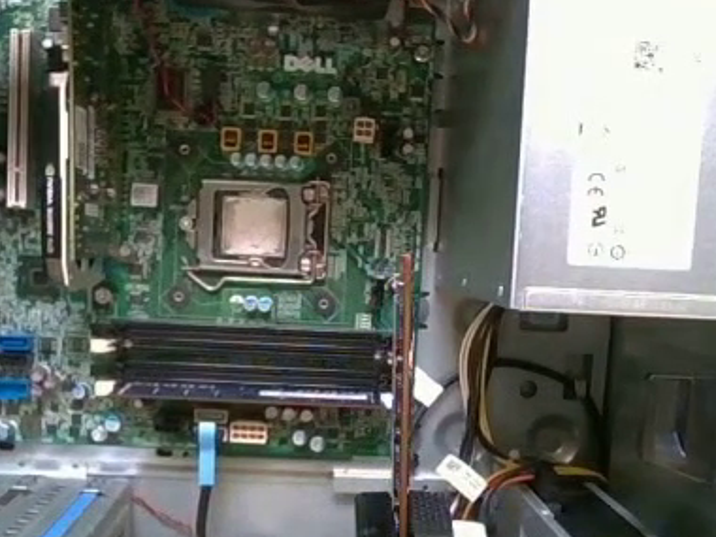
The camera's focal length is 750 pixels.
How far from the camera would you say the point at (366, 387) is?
38.0 cm.
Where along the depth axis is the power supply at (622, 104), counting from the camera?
25.0 cm.
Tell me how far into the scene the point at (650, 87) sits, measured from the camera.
25.1 cm.
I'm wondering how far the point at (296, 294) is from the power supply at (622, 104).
19.3 cm.
